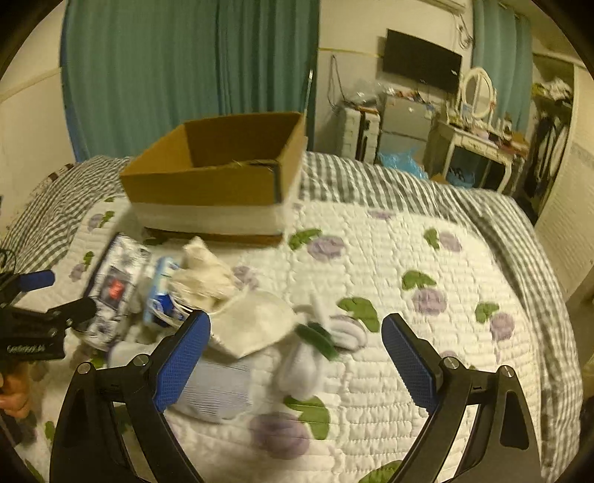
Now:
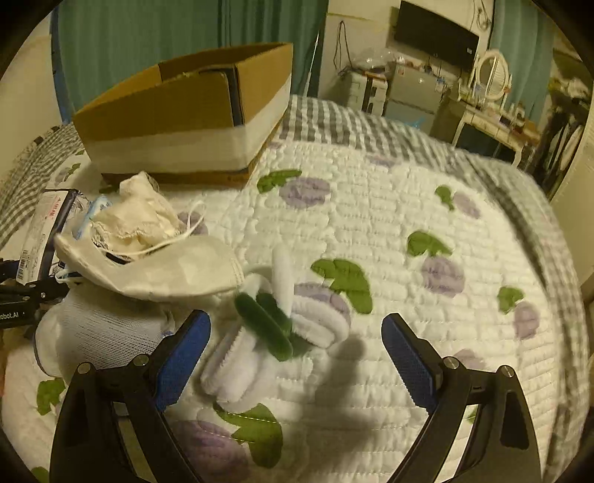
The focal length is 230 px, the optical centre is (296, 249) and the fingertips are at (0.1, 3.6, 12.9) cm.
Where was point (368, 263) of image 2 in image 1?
[374, 298]
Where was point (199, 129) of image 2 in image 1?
[245, 205]
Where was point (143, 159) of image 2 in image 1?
[191, 222]
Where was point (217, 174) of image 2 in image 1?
[259, 237]
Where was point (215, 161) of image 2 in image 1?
[258, 228]
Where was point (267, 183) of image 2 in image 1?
[296, 241]
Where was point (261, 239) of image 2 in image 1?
[299, 287]
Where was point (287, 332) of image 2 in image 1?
[331, 342]
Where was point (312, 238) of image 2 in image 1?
[335, 283]
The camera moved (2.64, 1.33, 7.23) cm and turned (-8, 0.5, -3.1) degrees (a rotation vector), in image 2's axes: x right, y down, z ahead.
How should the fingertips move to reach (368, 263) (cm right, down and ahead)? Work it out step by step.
In image 1: (374, 298)
Lens distortion: small
With the camera's turn undone = (374, 298) rotated by (8, -0.5, 3.1) degrees = (368, 269)
Parallax in y = 269 − 263 = 6 px, too small to triangulate
Depth ≈ 16.0 cm
Right of the camera ≈ 5.2 cm
Down from the camera ≈ 1.0 cm
Offset = (right, down, depth) − fingertips = (5.2, 1.0, 16.0) − (0.1, 3.6, 12.9) = (5.1, -2.6, 3.1) cm
Between the fingers? no
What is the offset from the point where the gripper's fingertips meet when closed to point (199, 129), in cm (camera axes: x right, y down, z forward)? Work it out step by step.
In image 1: (245, 205)
Lens distortion: too large to triangulate
Depth ≈ 14.7 cm
Right of the camera ≈ -7.4 cm
Down from the camera ≈ -9.2 cm
Offset = (right, down, depth) − fingertips = (-7.4, -9.2, 14.7) − (0.1, 3.6, 12.9) = (-7.5, -12.8, 1.8) cm
Between the fingers? no
